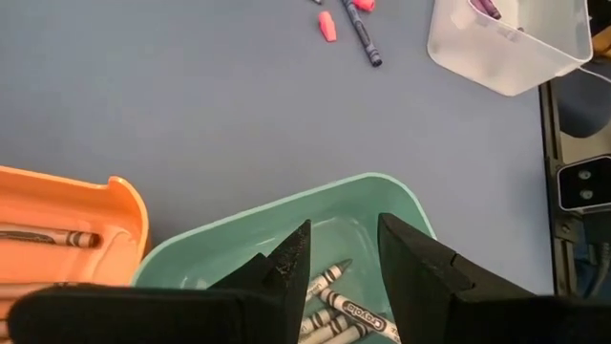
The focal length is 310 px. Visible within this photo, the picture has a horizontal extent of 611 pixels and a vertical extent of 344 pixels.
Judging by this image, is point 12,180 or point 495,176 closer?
point 12,180

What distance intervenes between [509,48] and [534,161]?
113mm

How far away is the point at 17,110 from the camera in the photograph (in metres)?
0.197

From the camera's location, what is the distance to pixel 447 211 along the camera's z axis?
25.5cm

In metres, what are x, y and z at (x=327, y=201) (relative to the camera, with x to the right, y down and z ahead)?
(0.012, 0.016, 0.186)

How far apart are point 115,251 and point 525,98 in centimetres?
39.5

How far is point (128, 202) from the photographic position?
15.8 centimetres

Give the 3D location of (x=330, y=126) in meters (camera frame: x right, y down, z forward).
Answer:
(0.018, -0.040, 0.253)

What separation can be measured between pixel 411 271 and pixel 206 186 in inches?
6.54

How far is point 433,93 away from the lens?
0.966ft

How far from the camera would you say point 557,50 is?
0.833 ft

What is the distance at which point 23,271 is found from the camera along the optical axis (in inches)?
6.58

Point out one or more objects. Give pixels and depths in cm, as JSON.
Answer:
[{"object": "orange tray", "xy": [114, 206], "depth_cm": 17.3}, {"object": "teal tray", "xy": [383, 191], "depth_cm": 18.5}]

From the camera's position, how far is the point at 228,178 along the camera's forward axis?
0.217m

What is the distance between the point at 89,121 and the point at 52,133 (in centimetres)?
2.2

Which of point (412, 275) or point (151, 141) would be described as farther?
point (151, 141)

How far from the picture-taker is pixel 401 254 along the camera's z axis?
8.2 centimetres

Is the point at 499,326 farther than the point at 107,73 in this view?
No
